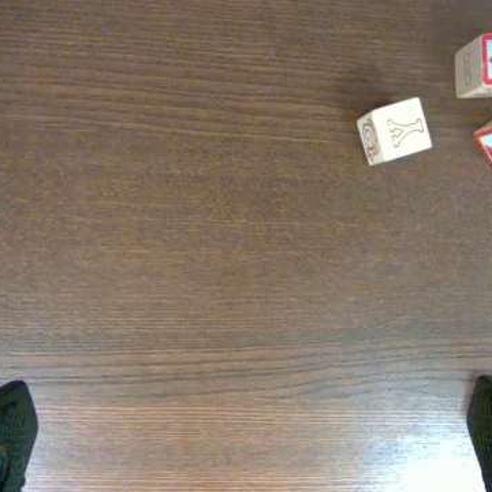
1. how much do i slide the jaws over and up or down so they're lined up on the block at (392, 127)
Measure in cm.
right 8.0 cm / up 2.1 cm
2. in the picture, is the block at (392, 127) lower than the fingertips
no
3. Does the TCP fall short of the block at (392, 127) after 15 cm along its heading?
yes
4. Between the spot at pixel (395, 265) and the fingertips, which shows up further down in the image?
the fingertips
